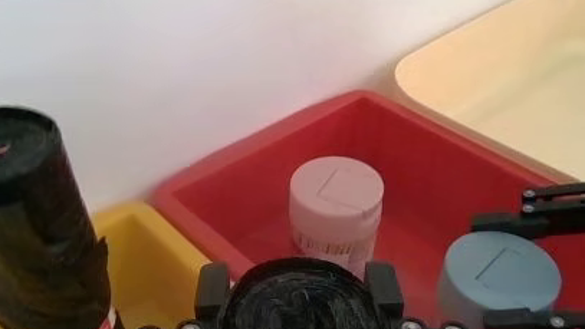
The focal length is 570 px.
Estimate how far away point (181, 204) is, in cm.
30.8
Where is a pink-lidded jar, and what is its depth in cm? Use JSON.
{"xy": [337, 191], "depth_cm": 29.0}
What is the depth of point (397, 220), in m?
0.390
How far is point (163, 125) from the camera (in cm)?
30.5
